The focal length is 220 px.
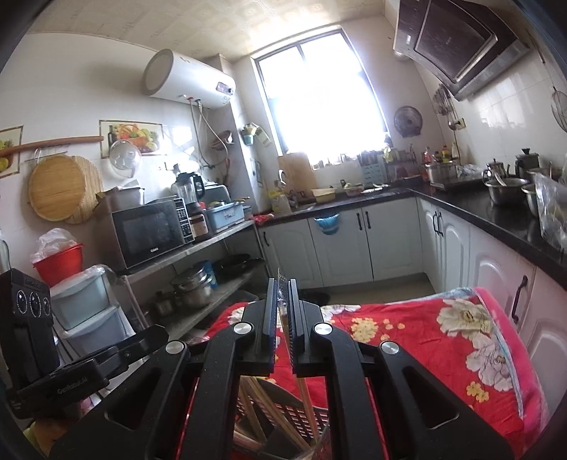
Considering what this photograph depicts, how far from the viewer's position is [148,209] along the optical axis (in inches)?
36.28

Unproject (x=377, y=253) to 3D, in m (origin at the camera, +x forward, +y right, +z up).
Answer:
(1.496, 0.706, -0.153)

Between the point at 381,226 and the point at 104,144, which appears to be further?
the point at 381,226

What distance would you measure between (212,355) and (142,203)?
109.0cm

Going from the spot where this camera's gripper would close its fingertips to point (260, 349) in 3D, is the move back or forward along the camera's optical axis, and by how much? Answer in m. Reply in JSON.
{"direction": "back", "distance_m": 0.058}

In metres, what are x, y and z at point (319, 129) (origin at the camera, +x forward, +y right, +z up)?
(2.036, 0.389, 1.060)

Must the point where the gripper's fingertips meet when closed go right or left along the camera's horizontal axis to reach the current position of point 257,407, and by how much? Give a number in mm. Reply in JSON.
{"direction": "left", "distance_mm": 32}

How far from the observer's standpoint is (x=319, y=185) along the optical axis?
208.5 centimetres

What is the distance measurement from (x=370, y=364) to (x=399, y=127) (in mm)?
2137

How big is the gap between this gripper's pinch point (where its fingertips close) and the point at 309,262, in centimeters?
161.7

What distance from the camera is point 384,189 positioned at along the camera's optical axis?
5.254 feet

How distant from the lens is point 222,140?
184.6 centimetres

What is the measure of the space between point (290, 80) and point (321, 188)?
1314mm

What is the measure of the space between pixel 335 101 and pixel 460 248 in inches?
74.33

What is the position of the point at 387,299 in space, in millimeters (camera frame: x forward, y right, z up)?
(1364, 748, -471)

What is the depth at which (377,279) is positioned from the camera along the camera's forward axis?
1.554 m

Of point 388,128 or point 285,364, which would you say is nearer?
point 285,364

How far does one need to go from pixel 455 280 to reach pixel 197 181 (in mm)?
1538

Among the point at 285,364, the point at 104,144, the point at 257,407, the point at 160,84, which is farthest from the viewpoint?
the point at 160,84

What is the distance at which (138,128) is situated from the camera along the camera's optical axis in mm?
1209

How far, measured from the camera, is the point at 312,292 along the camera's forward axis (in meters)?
1.792

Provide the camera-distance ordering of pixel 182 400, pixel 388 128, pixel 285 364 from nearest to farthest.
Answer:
pixel 182 400 → pixel 285 364 → pixel 388 128

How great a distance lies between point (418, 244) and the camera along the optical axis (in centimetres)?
135.9

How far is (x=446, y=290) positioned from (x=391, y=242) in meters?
0.606

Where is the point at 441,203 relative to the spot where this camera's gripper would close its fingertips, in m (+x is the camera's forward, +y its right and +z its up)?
(0.628, 0.699, 0.163)

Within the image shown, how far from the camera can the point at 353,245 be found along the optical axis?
1542 millimetres
